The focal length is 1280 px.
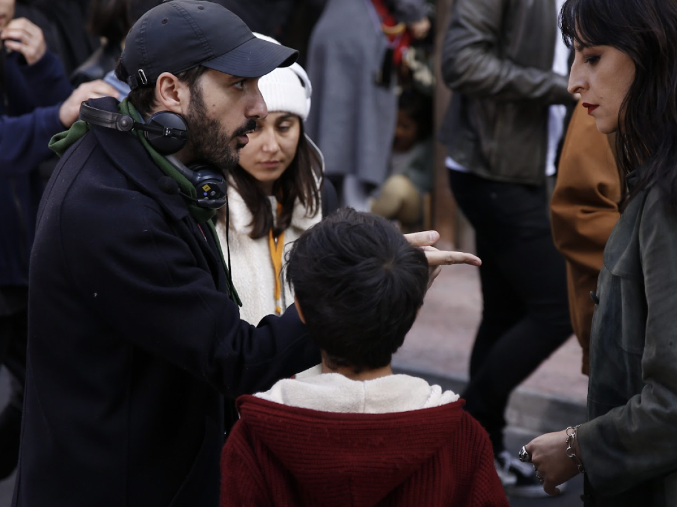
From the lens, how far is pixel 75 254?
7.87 feet

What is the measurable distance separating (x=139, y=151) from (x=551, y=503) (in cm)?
290

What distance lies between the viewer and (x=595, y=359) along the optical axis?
2484 mm

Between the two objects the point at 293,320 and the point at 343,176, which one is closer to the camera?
the point at 293,320

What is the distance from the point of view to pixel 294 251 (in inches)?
87.7

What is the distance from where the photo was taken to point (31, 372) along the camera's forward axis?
8.35 feet

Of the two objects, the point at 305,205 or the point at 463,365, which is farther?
the point at 463,365

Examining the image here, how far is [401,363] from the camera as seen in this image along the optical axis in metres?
6.48

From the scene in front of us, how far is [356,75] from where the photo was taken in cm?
738

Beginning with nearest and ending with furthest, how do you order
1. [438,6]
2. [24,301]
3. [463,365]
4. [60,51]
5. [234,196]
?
[234,196], [24,301], [60,51], [463,365], [438,6]

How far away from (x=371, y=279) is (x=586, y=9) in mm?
730

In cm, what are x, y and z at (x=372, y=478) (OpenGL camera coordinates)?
(6, -37, -211)

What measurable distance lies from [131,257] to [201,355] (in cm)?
22

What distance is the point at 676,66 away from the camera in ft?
7.68

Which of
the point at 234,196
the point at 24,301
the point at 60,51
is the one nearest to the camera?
the point at 234,196

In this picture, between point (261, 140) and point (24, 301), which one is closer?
point (261, 140)

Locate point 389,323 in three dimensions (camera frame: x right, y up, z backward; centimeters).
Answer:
(9, -12, -215)

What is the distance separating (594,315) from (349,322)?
64 cm

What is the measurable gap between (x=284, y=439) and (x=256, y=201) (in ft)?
4.58

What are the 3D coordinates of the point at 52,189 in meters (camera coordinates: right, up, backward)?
(-0.56, 0.12, -2.51)

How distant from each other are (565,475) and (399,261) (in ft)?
2.06

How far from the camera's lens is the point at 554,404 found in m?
5.61

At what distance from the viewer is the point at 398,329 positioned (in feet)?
7.15
